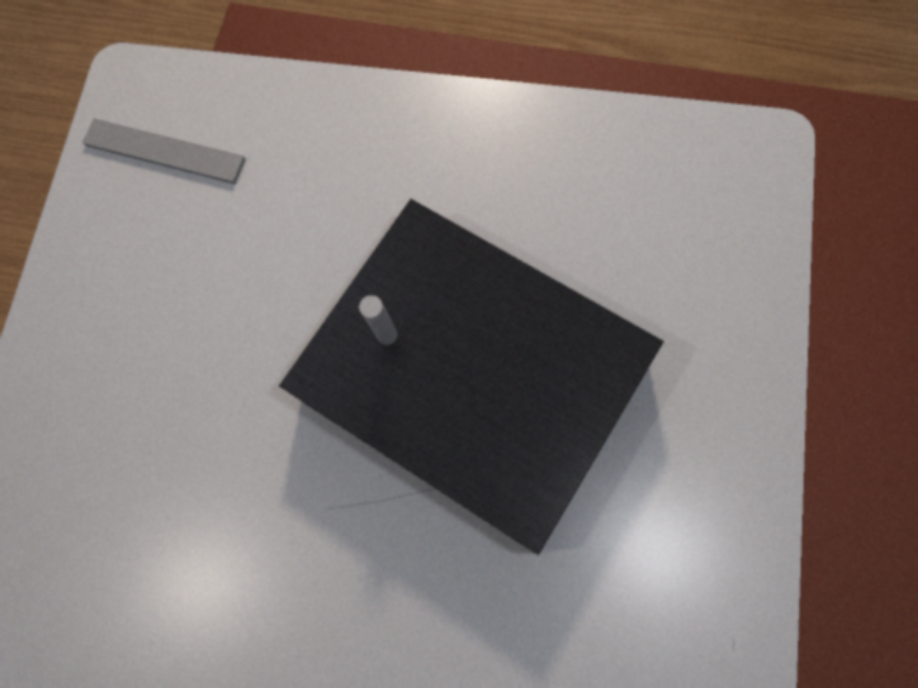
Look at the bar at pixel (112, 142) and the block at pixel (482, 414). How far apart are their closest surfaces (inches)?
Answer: 4.0
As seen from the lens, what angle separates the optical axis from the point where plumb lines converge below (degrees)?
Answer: 16
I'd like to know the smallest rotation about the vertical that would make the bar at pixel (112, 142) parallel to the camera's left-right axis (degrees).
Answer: 17
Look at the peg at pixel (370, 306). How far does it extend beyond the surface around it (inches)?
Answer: 1.6
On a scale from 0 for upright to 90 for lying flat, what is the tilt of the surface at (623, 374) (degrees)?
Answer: 90
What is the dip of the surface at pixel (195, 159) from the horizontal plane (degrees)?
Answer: 0
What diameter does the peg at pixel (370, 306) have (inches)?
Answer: 0.4
